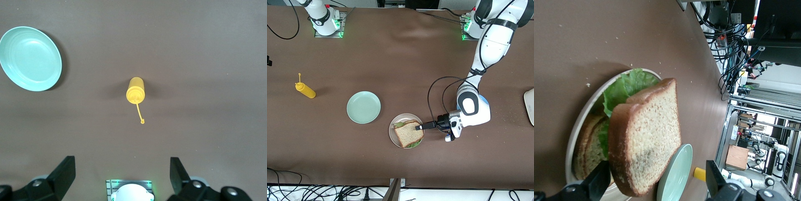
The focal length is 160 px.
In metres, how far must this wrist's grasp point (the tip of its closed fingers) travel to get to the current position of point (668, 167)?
0.25

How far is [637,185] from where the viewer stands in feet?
0.49

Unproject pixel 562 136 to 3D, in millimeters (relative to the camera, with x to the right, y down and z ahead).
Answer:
(-109, 35, 164)

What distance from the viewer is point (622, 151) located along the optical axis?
131mm

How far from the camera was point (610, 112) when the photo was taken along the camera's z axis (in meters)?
0.17

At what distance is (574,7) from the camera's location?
0.491 feet

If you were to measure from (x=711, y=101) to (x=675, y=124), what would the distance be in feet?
1.95

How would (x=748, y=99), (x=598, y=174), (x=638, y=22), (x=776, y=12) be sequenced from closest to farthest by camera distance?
(x=598, y=174), (x=638, y=22), (x=776, y=12), (x=748, y=99)

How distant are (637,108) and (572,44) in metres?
0.09

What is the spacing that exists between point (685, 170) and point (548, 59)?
20.26 inches

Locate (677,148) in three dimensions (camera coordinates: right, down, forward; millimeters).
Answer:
(12, 67, 235)

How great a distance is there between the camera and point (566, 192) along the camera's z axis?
100mm

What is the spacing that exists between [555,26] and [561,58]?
0.03 m

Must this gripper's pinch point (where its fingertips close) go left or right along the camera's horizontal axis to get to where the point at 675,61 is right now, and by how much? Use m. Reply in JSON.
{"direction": "right", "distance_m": 0.024}

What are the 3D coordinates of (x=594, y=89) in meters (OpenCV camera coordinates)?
(-0.086, -0.014, 0.187)

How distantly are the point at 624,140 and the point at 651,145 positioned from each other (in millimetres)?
42

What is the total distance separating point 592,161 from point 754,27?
3.222 ft

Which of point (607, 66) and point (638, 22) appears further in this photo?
point (638, 22)

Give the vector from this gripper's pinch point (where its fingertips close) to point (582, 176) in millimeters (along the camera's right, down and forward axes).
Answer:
(-79, 14, 2)

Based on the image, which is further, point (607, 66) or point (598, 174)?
point (607, 66)

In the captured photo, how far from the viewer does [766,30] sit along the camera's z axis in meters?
0.84

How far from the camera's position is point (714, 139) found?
1.13 meters

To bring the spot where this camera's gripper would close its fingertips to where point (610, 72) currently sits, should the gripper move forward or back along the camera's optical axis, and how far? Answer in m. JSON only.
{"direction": "forward", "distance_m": 0.039}

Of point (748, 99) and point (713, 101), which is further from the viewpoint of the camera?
point (748, 99)

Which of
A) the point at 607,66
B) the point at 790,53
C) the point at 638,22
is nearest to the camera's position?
the point at 607,66

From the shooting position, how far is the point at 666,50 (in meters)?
0.31

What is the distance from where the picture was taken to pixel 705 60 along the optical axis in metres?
0.56
